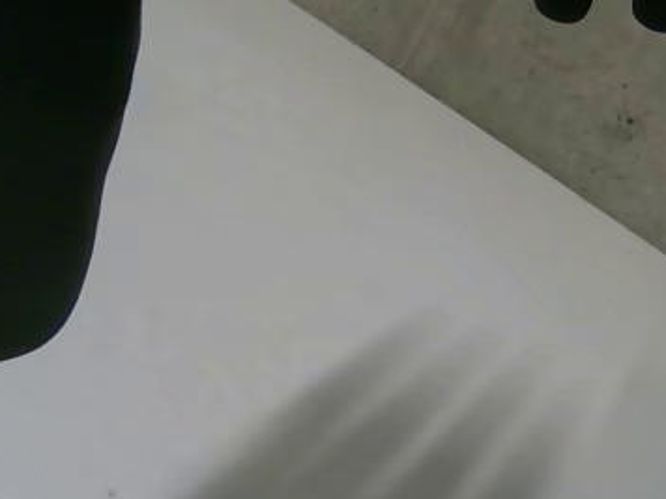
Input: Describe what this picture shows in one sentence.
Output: A plain white surface with a blurry streaked shadow across its lower part, a mottled grey-brown area beyond its edge at the upper right, and dark shapes at the left side and top right corner.
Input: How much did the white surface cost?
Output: Can't tell from the photo.
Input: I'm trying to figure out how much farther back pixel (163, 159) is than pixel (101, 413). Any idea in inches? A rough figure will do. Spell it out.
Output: Six inches.
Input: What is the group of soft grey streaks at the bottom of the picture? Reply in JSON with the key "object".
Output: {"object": "shadow"}
